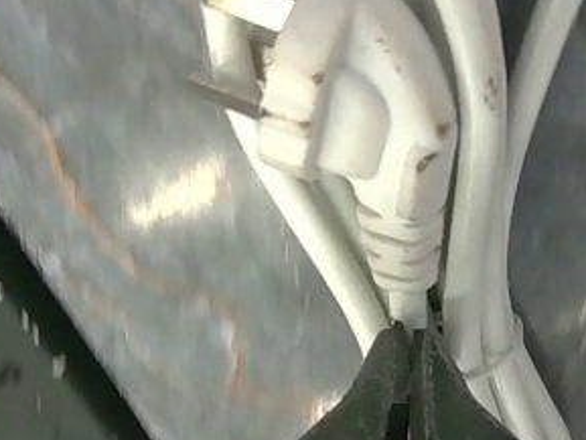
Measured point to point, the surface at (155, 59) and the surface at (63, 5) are 1.9 centimeters apart.
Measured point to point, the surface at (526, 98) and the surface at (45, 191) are 10.1 centimeters apart.
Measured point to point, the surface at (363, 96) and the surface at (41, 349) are 11.0 centimeters apart.
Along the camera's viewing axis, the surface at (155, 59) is 16.0 centimeters out.
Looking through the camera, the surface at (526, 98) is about 14.4 centimeters away.
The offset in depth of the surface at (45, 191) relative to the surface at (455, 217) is 3.9 centimeters.
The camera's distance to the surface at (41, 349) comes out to 19.2 centimeters.
